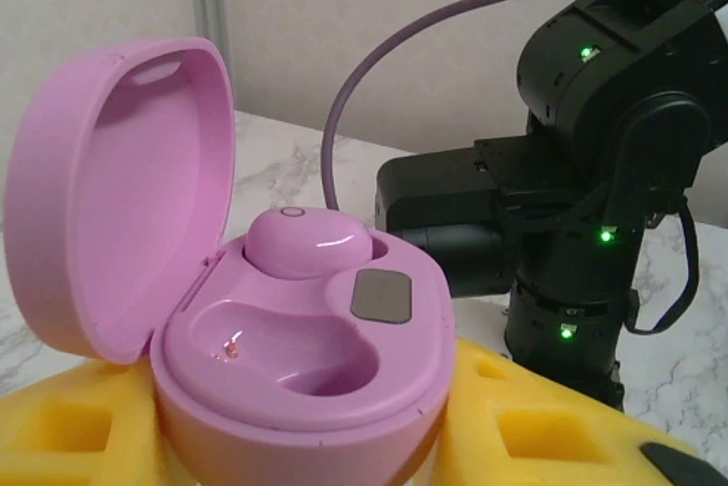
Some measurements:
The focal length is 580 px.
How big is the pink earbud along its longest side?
2.1 cm
